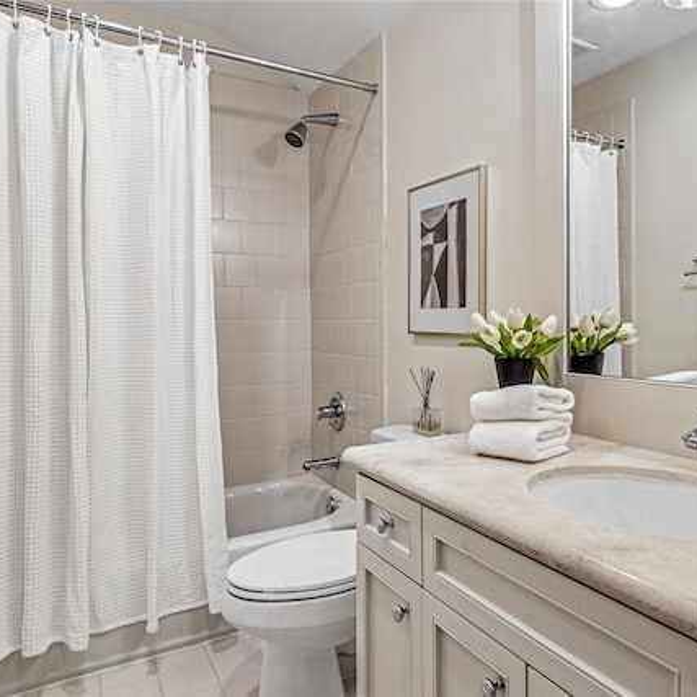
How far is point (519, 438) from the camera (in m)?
1.211
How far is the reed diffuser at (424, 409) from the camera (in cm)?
196.0
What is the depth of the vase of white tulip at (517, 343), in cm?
131.2
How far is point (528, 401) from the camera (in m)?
1.247
